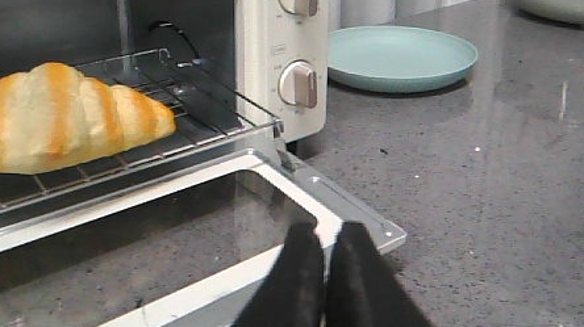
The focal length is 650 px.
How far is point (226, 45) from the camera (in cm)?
50.9
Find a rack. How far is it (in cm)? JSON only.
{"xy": [215, 114], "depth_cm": 53.1}
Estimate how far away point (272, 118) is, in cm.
50.1
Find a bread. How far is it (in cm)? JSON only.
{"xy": [45, 118], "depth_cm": 36.0}
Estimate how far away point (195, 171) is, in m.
0.462
